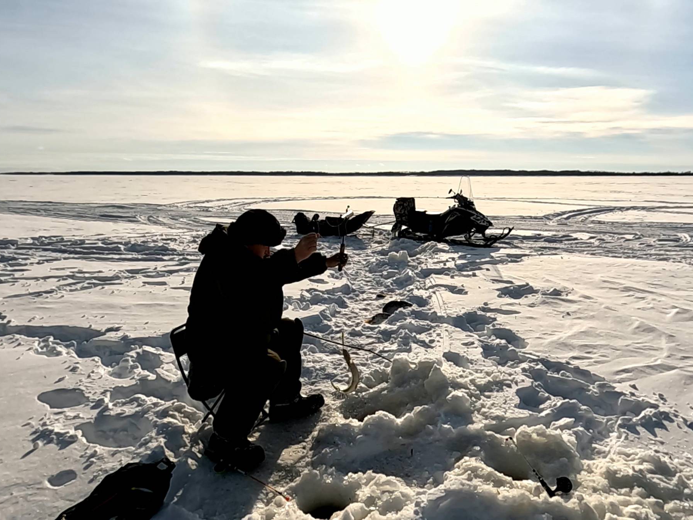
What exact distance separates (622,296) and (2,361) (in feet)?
22.1

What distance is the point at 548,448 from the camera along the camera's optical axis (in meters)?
2.86

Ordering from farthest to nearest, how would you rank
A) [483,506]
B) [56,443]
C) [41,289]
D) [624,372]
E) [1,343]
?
[41,289], [1,343], [624,372], [56,443], [483,506]

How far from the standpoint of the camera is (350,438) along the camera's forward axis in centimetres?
311

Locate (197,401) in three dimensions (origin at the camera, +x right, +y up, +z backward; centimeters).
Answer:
(-105, -100, -372)

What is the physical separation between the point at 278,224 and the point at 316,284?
4.80m

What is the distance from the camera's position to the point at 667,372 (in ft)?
13.3

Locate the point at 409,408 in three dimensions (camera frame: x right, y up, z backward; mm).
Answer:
(431, -1002, -3452)

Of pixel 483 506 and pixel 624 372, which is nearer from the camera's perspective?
pixel 483 506

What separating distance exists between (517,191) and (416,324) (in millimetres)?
34409

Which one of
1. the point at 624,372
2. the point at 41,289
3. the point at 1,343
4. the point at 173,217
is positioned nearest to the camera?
the point at 624,372

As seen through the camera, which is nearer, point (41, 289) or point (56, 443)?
point (56, 443)

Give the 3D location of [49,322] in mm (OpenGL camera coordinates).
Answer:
(-3007, -635, -5384)

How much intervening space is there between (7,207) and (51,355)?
62.8 feet

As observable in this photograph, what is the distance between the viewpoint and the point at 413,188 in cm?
4353

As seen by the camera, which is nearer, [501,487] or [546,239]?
[501,487]

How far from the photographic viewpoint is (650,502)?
95.4 inches

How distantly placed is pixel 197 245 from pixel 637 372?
395 inches

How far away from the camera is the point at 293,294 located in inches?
276

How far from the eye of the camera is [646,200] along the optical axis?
24.8 meters

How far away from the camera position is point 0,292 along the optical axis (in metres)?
6.61

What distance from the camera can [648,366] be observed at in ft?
13.7

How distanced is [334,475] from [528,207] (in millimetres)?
20869
